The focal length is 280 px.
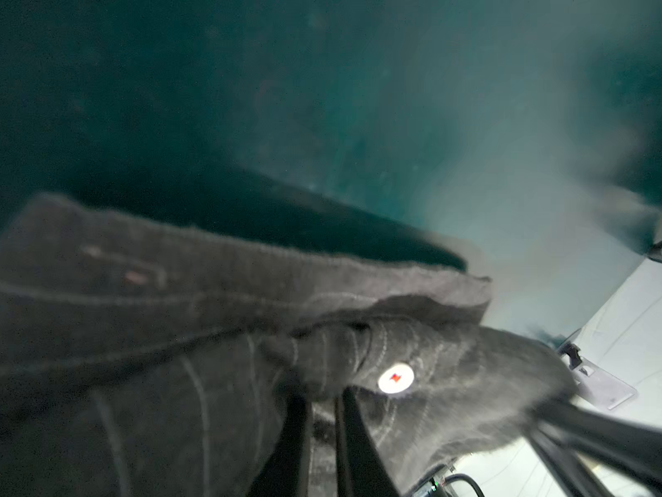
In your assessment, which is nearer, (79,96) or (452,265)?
(79,96)

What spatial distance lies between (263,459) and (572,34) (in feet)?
0.372

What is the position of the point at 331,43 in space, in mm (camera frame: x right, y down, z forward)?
(0, -31, 44)

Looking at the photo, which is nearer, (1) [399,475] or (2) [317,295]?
(2) [317,295]

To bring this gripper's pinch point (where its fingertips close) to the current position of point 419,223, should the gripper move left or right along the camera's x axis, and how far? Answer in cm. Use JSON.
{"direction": "right", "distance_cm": 2.9}

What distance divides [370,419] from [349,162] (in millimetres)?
83

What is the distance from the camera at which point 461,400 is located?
114mm

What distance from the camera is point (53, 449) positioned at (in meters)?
0.044

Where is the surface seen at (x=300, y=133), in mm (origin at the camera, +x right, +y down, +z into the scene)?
(-6, -20, 51)

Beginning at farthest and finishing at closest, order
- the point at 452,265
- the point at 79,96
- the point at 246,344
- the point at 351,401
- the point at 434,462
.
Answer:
1. the point at 434,462
2. the point at 452,265
3. the point at 351,401
4. the point at 246,344
5. the point at 79,96

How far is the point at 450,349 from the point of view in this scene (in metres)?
0.103

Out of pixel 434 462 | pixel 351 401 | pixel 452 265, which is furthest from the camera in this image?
pixel 434 462

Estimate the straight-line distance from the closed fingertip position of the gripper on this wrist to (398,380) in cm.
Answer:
2.8

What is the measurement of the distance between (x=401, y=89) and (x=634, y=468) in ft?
0.576

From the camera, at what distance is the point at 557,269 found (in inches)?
6.88

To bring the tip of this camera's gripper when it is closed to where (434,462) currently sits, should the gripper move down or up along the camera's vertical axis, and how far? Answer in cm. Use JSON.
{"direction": "down", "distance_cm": 4.7}

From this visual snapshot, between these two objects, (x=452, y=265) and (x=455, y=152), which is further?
(x=452, y=265)

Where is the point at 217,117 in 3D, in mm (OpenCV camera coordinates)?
(-19, -20, 44)

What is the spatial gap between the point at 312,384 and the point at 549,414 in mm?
130

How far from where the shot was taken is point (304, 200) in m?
0.062

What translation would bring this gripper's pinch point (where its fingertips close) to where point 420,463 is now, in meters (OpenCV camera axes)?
(0.044, 0.041, 0.033)

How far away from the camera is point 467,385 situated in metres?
0.111

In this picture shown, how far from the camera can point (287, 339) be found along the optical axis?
6.7cm

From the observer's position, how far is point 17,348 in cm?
4.1

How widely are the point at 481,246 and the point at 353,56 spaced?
8.4 centimetres

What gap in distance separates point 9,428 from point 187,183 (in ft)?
0.155

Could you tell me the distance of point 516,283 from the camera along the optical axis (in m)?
0.151
